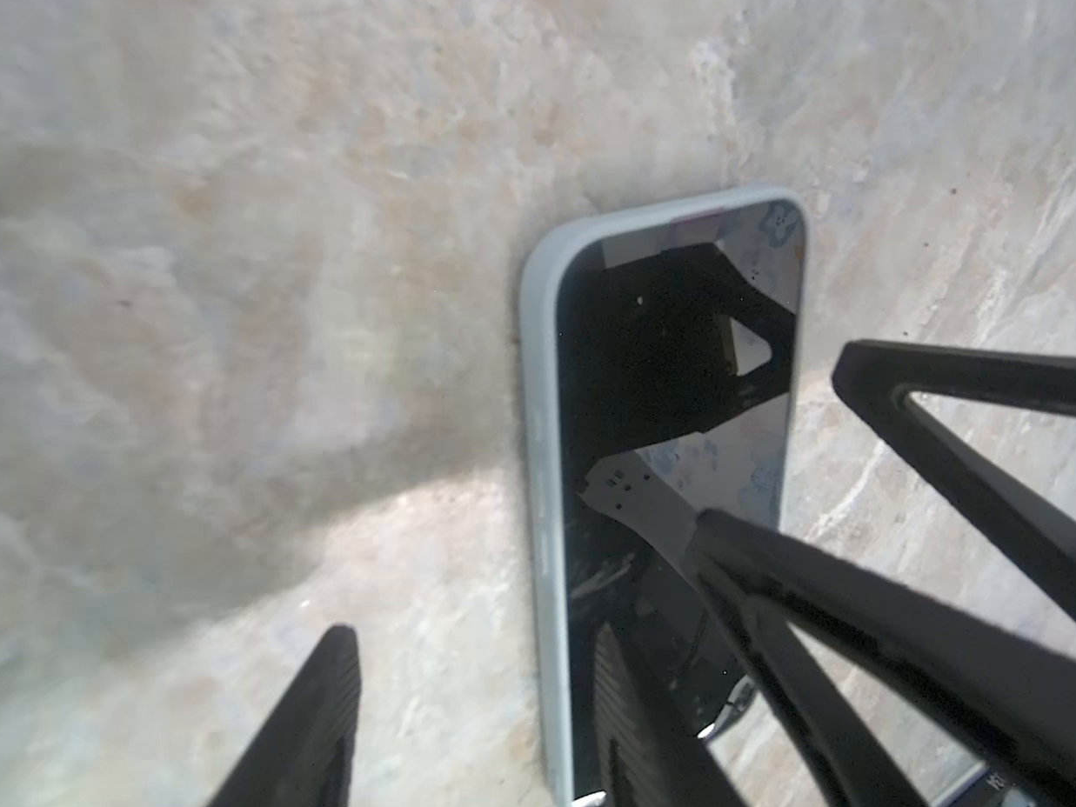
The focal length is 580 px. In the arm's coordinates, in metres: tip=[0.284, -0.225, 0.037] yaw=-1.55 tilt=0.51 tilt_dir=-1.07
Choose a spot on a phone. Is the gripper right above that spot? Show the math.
Phone: pixel (660, 295)
Spot straight below the gripper: (409, 560)
Error right in the picture ≈ 0.052 m
Error up in the picture ≈ 0.049 m
Picture right, in the arm's axes = (cos(yaw), sin(yaw)) = (cos(-1.55), sin(-1.55)) = (0.021, -1.000)
Picture up, in the arm's axes = (-sin(yaw), cos(yaw)) = (1.000, 0.021)
Move = error right × picture right + error up × picture up = 0.052 × (0.021, -1.000) + 0.049 × (1.000, 0.021) = (0.050, -0.051) m
New position = tip + move = (0.284, -0.225) + (0.050, -0.051) = (0.334, -0.276) m
Length of the move = √(0.050² + (-0.051)²) = 0.071 m
Lined up (within 0.02 m)? 0.071 ≥ 0.02, so no
